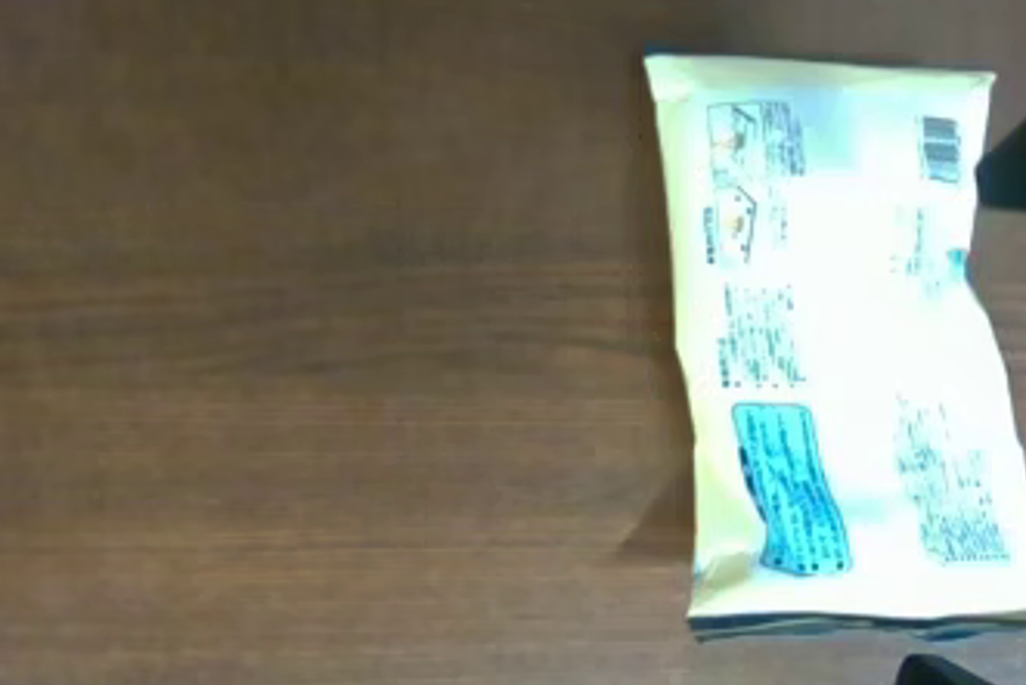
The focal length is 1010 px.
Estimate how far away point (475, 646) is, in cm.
35.8
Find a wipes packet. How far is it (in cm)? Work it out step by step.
Location: (863, 481)
Opposite edges: (832, 68), (876, 624)
Size in the image = sqrt((876 - 832)**2 + (624 - 68)**2) = 558 px
Real size ~ 21.9 cm
Depth = focal length * real size / size in the image = 1010 * 21.9 / 558 = 39.6 cm
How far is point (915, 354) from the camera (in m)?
0.388
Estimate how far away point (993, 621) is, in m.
0.381
